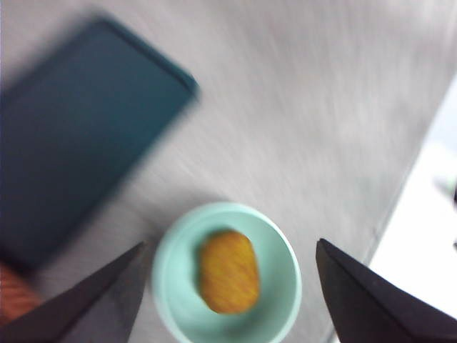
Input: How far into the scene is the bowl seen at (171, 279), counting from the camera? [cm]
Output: 29.6
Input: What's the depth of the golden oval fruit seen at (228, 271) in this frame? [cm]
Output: 28.1
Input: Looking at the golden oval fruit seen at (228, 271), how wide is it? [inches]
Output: 2.1
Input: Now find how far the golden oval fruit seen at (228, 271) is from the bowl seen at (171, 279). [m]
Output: 0.056
